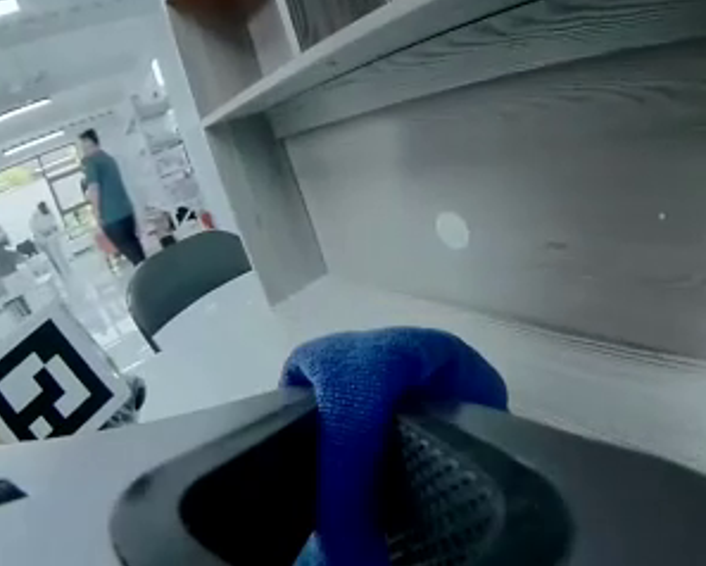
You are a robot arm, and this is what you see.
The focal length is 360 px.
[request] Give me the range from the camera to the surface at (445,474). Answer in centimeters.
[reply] Approx. 8.0 cm.
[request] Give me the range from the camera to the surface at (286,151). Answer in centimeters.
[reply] Approx. 60.1 cm.
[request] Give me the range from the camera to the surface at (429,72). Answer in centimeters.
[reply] Approx. 31.0 cm.
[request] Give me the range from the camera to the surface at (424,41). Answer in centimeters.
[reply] Approx. 28.8 cm.
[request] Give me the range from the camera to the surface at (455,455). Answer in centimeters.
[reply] Approx. 7.7 cm.
